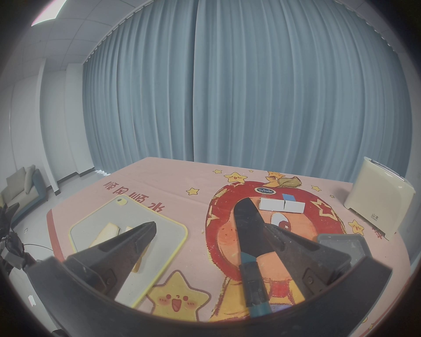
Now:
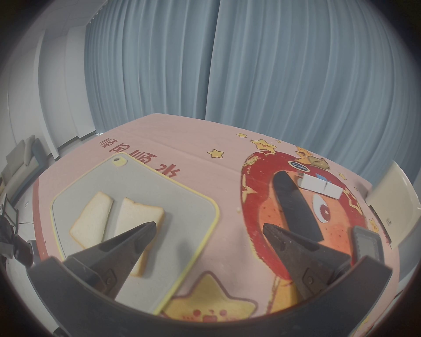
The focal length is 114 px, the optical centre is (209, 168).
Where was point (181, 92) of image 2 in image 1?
[170, 134]
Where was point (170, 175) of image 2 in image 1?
[157, 210]
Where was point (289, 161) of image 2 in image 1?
[256, 188]
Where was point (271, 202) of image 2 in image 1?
[229, 224]
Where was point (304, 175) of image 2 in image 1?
[262, 200]
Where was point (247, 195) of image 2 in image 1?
[211, 220]
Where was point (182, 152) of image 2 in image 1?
[167, 192]
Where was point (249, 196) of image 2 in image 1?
[212, 221]
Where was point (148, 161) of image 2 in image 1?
[143, 201]
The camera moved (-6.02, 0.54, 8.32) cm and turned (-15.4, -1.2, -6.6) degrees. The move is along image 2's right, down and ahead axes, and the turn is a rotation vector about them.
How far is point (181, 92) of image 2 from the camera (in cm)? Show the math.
In image 1: (170, 134)
Lens distortion: too large to triangulate
Depth ≈ 85.9 cm
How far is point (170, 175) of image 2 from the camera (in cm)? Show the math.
In image 1: (157, 210)
Lens distortion: too large to triangulate
Depth ≈ 18.7 cm
